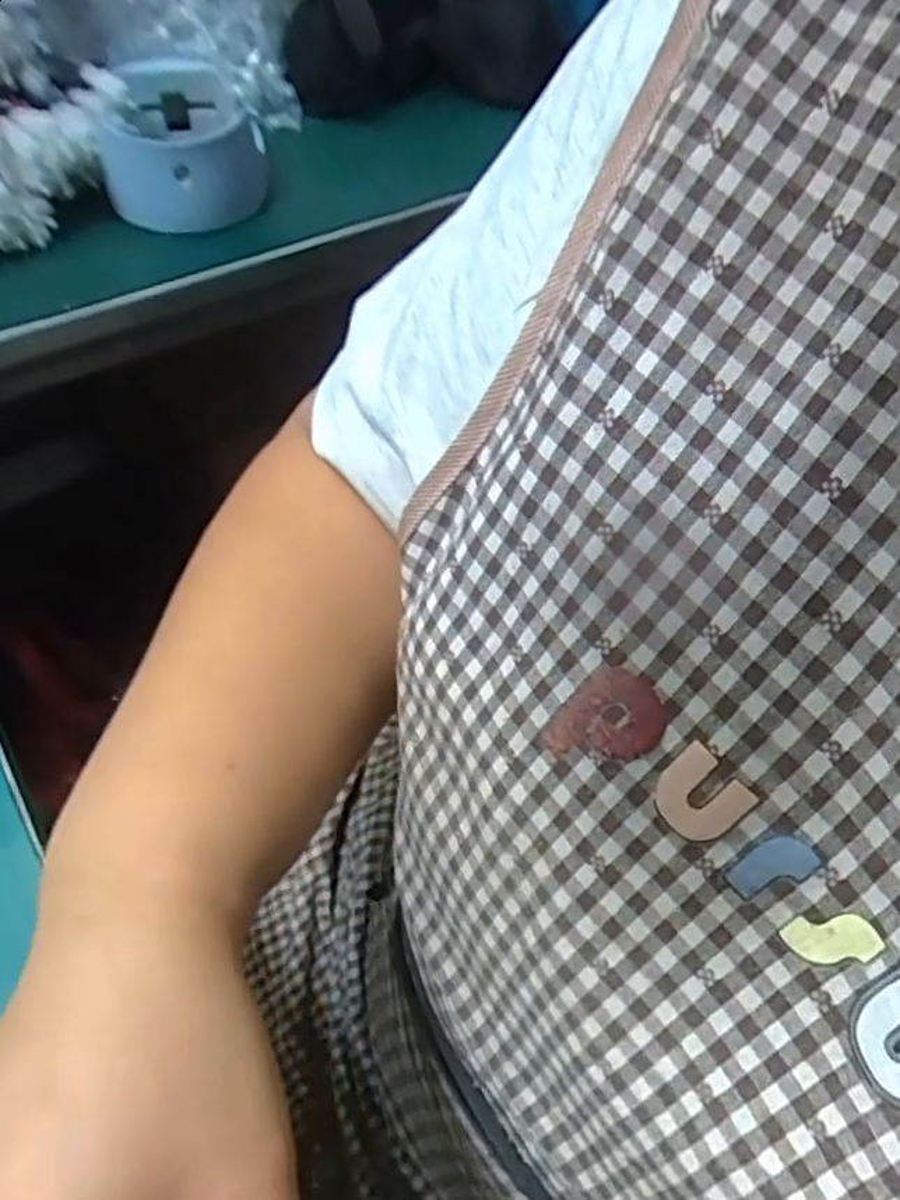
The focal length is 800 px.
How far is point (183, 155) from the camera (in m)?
0.507
